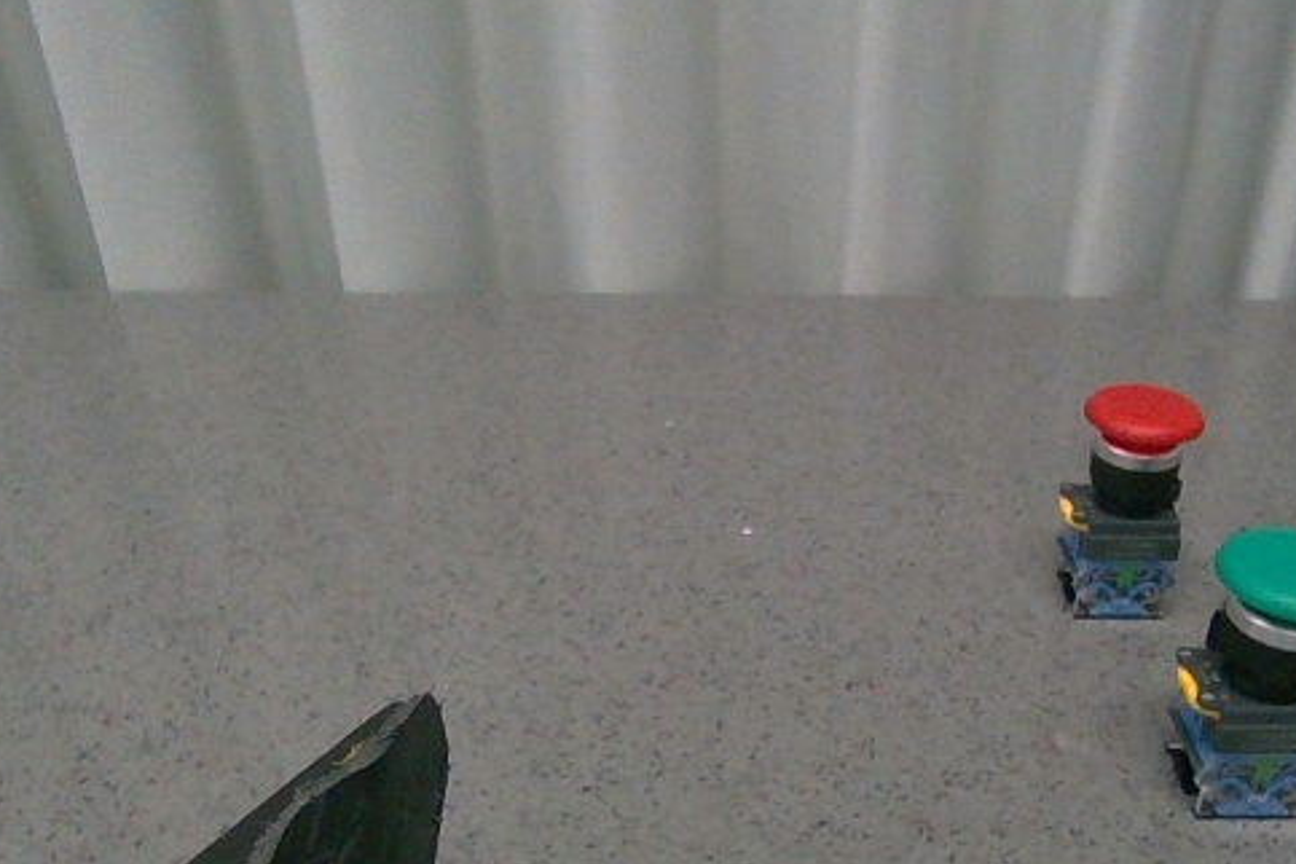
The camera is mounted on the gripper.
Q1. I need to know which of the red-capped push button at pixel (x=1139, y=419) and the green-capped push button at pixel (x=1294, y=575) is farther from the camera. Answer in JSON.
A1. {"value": "red-capped push button"}

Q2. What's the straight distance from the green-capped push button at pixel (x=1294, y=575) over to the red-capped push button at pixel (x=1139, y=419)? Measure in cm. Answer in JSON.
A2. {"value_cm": 8.8}

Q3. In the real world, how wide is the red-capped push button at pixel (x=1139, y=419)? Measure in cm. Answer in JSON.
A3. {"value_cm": 3.6}

